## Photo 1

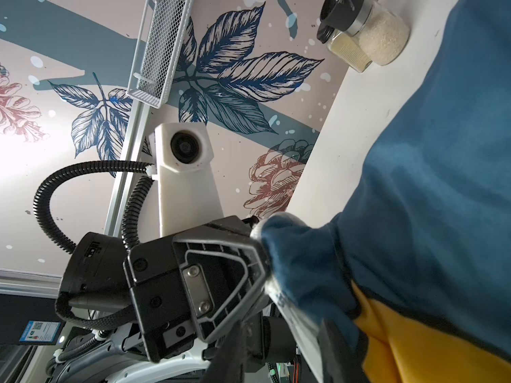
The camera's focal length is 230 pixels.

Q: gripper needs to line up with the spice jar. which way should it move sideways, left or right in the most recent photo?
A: Right.
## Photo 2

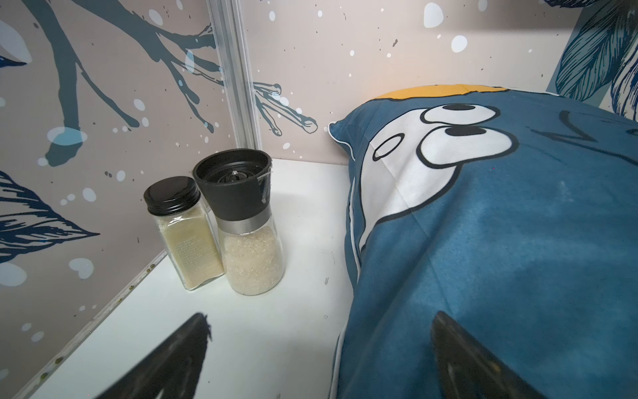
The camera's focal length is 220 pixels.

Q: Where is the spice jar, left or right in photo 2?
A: Left.
